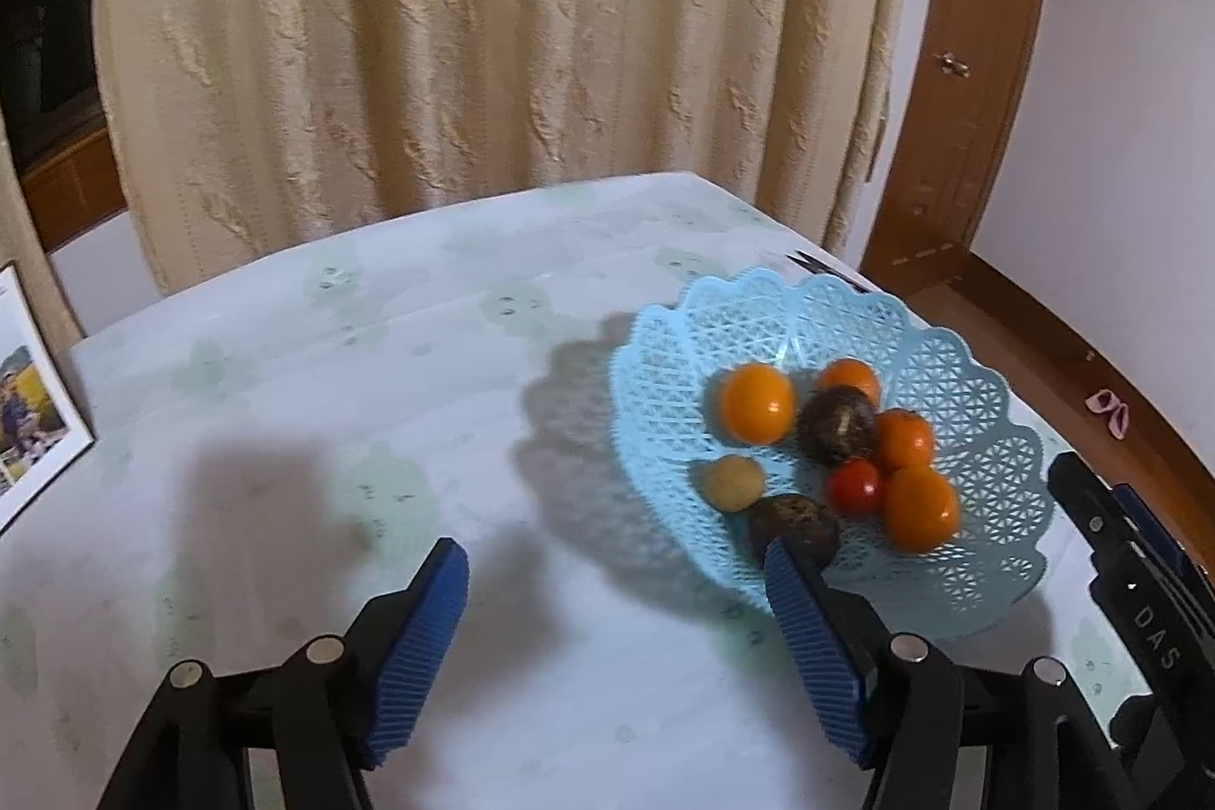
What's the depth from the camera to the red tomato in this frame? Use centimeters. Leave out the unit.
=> 21.6
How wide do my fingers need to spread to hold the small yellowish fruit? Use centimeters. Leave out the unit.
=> 2.8
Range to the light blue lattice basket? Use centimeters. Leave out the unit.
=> 23.2
